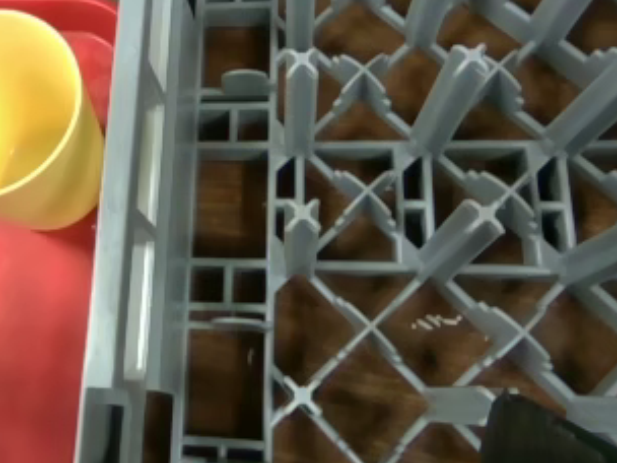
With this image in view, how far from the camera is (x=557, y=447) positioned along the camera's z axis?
8.8cm

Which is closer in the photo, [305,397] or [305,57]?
[305,57]

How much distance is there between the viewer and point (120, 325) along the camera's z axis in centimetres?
19.2

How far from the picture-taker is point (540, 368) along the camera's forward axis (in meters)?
0.270

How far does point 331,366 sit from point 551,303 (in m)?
0.087

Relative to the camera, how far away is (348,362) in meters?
0.285

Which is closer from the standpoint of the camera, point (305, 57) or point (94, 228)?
point (305, 57)

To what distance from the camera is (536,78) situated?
0.314m

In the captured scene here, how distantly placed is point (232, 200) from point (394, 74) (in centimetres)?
9.3

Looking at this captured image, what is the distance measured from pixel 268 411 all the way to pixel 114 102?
0.135m

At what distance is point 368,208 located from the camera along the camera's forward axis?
280 mm

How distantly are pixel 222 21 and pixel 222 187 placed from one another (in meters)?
0.082

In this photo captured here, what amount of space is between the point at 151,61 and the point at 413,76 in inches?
5.07

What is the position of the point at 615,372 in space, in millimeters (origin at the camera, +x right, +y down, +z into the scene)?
(113, 52, 280)

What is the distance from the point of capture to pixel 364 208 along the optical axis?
0.282 meters

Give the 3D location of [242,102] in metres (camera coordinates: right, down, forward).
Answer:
(-0.030, -0.058, 0.292)

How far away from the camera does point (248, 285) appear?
283 millimetres

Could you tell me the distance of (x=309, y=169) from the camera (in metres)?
0.292

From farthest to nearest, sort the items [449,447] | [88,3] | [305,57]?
[88,3] → [449,447] → [305,57]

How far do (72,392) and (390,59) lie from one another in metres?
0.203

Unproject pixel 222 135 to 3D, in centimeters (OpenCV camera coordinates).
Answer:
(-3.9, -4.4, 29.7)

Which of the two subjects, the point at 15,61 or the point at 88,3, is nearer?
the point at 15,61

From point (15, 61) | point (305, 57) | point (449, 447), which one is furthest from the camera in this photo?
point (449, 447)
